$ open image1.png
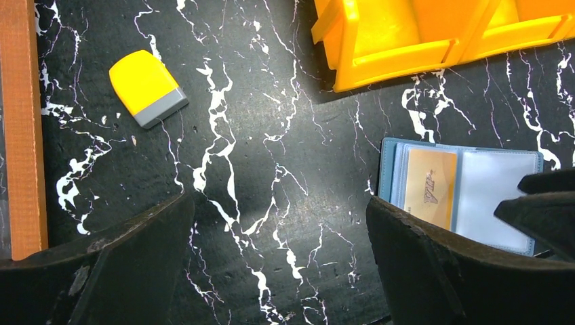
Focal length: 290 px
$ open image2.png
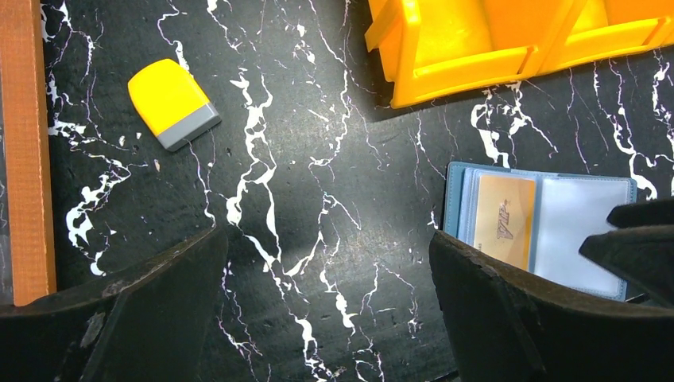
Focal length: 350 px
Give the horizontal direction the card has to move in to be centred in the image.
Left.
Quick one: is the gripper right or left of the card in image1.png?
Left.
